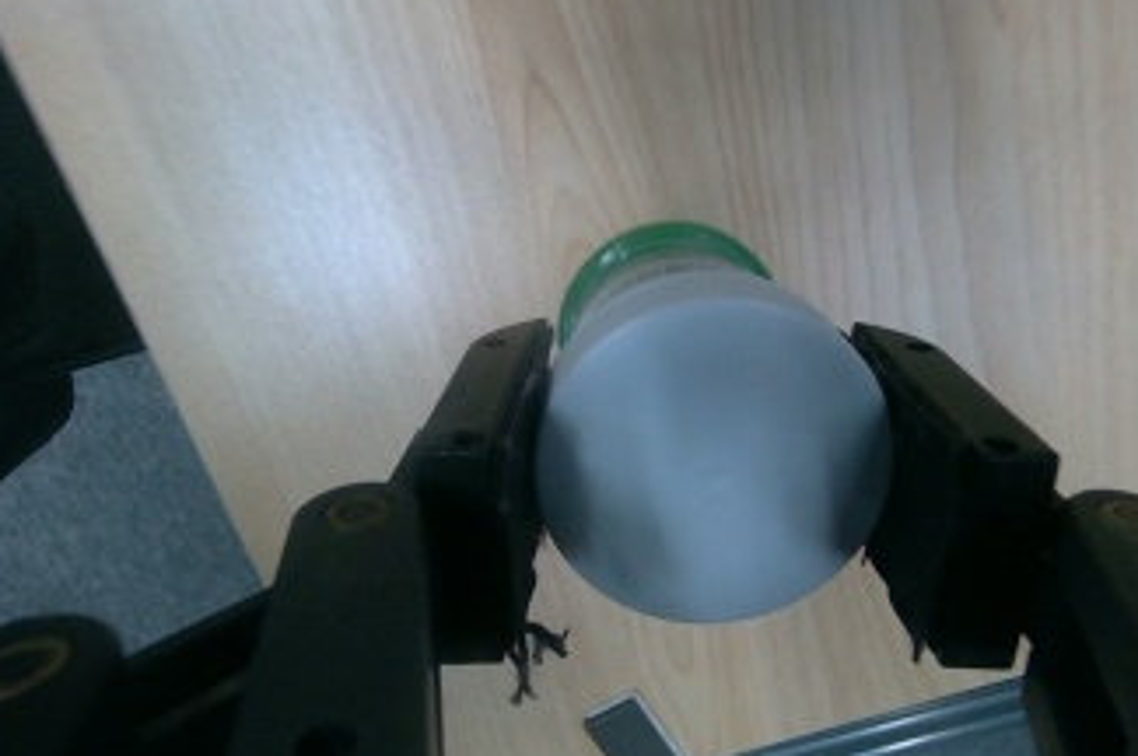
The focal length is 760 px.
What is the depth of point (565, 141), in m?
0.205
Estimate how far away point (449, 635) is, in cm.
8.0
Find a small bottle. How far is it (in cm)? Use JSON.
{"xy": [712, 449], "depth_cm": 8.4}
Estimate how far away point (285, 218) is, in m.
0.205
